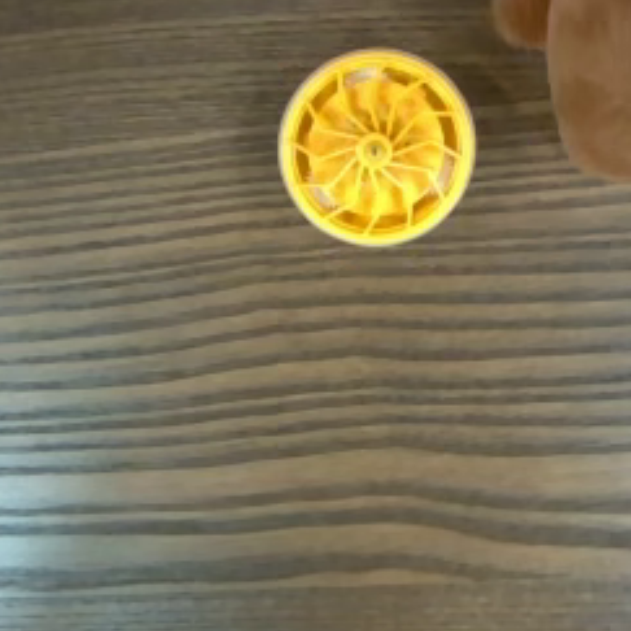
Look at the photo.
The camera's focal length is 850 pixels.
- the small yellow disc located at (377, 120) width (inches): 2.0
